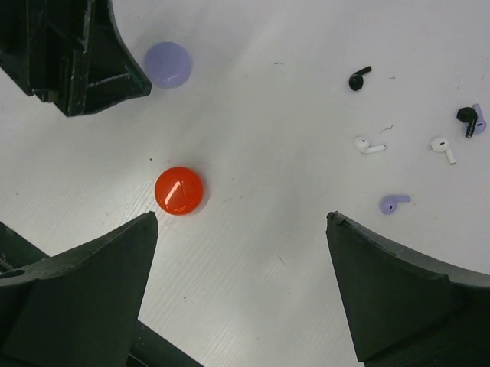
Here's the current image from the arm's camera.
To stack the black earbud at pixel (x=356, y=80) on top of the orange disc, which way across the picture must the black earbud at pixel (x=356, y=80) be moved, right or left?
Left
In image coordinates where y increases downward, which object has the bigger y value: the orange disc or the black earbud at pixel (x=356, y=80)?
The orange disc
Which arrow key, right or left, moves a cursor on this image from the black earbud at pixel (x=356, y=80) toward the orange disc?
Left
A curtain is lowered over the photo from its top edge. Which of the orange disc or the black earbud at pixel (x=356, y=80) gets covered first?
The black earbud
